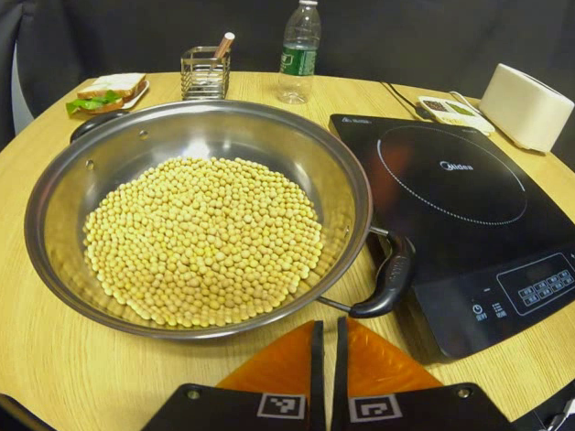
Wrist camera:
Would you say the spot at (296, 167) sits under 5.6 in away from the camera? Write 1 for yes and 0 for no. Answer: 0
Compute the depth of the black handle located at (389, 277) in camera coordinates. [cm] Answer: about 18.2 cm
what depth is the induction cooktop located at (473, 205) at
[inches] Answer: about 10.2 in
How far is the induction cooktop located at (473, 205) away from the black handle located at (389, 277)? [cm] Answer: about 15.6 cm
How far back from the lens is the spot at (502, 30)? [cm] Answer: about 55.3 cm
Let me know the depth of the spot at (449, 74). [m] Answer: about 0.711 m
